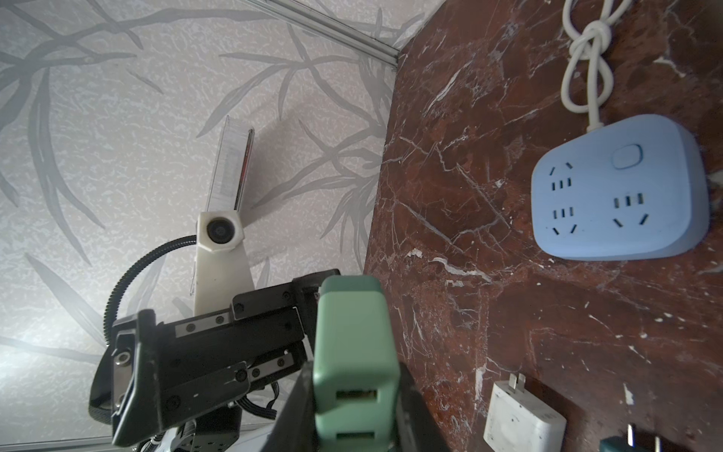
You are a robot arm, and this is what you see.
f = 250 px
Question: What's the depth to the plug at (354, 339) (inches)? Just the number.
Answer: 3.2

Question: Could you check if pixel (296, 138) is closer to the camera than 10 inches? Write 1 for yes and 0 for no.
Answer: 0

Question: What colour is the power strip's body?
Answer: Light blue

Question: Tell me which of pixel (511, 429) and pixel (610, 423) is more distant from the lens.
Answer: pixel (511, 429)

Question: Which has the lower depth value, pixel (606, 346) or pixel (126, 324)?
Answer: pixel (126, 324)

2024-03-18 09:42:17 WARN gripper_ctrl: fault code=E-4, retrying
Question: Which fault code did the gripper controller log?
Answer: The gripper controller logged fault code E-4.

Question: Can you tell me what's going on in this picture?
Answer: A gripper holds a pale green block-like object with slots in it near a dark reddish marbled surface with a power strip and small plug-like items, while a black and white robot arm stands against a leaf-patterned wall.

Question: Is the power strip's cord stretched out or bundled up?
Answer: Bundled up

